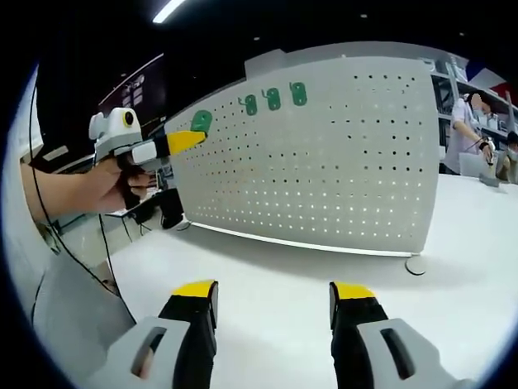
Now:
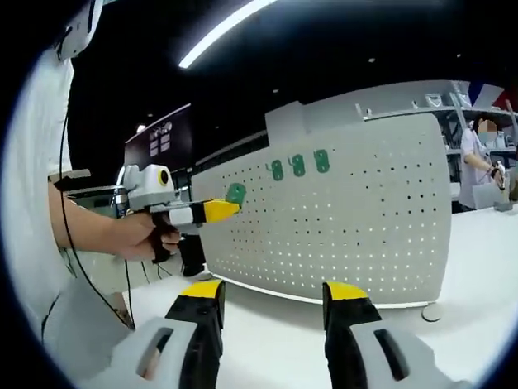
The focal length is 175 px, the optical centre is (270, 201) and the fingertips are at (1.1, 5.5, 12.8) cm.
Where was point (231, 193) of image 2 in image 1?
[195, 121]
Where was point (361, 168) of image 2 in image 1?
[341, 102]
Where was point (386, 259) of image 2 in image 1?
[368, 200]
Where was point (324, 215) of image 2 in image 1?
[301, 150]
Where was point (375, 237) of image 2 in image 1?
[356, 176]
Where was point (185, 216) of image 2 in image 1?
[148, 152]
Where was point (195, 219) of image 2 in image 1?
[158, 154]
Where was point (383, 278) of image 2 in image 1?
[365, 221]
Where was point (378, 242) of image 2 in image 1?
[360, 182]
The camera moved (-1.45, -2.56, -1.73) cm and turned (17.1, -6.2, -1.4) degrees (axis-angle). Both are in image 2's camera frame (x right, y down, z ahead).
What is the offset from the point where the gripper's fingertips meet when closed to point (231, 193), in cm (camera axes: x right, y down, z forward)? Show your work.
Match in image 1: (195, 121)
Lens distortion: too large to triangulate
Estimated depth ≈ 24.0 cm
Right of the camera = (x − centre x) × depth ÷ focal length = (231 − 270) × 24.0 ÷ 175 = -5.3 cm
Down from the camera = (y − centre y) × depth ÷ focal length = (193 − 201) × 24.0 ÷ 175 = -1.1 cm
From the fingertips = (right, down, depth) − fingertips = (-5.3, -1.1, 24.0) − (1.1, 5.5, 12.8) = (-6.4, -6.6, 11.2) cm
Between the fingers? no
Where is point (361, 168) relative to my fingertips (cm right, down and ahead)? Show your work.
Match in image 1: (341, 102)
Lens distortion: too large to triangulate
Estimated depth ≈ 27.5 cm
Right of the camera ≈ 16.1 cm
Down from the camera ≈ -5.8 cm
From the fingertips = (right, down, depth) − fingertips = (16.1, -5.8, 27.5) − (1.1, 5.5, 12.8) = (15.0, -11.3, 14.7) cm
Between the fingers? no
